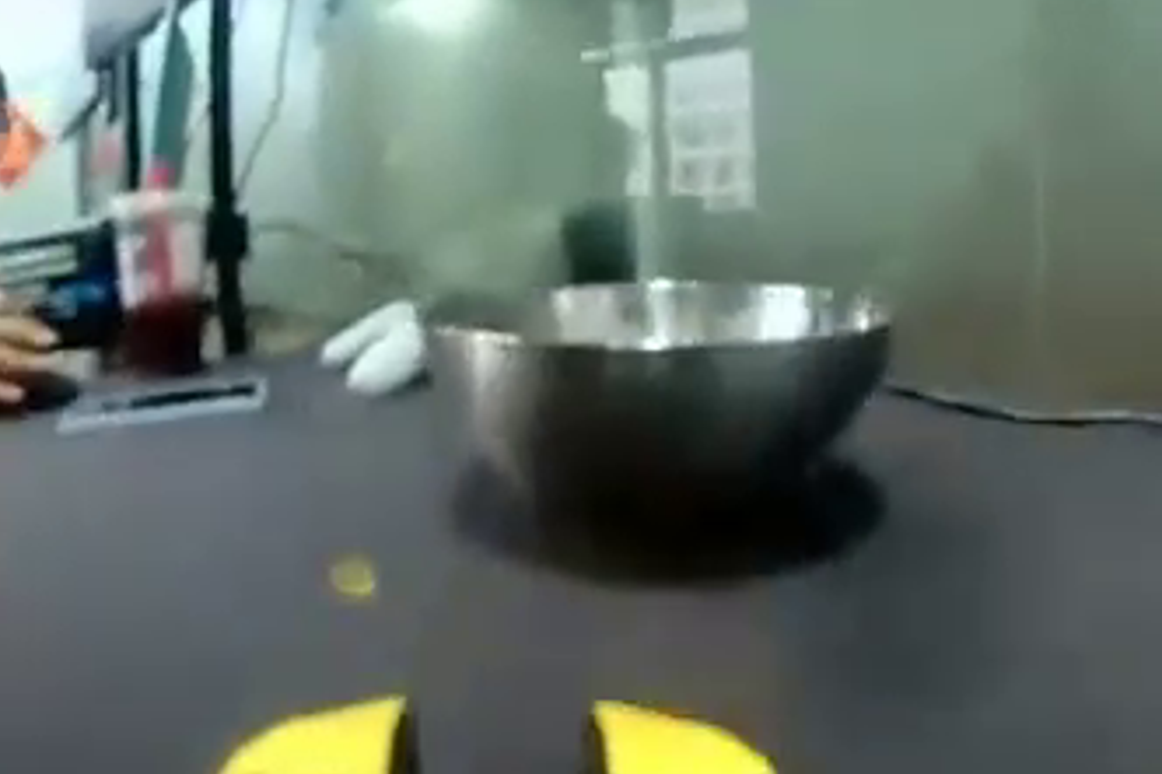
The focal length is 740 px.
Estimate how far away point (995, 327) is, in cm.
47.4
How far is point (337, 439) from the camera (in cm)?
45.3
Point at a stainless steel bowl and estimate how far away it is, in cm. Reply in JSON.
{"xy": [652, 397], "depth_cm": 21.7}
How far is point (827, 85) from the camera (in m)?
0.55
